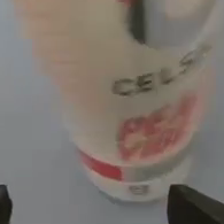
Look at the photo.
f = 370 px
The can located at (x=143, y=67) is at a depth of 9.1 cm.
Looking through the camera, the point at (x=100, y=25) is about 7.9 cm away.
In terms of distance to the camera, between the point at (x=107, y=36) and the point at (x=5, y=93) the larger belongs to the point at (x=5, y=93).
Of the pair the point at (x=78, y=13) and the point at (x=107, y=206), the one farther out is the point at (x=107, y=206).
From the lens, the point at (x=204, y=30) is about 9.2 cm away.
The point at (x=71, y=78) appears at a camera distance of 9.6 cm.
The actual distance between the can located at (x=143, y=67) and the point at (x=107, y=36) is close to 1.4 cm.
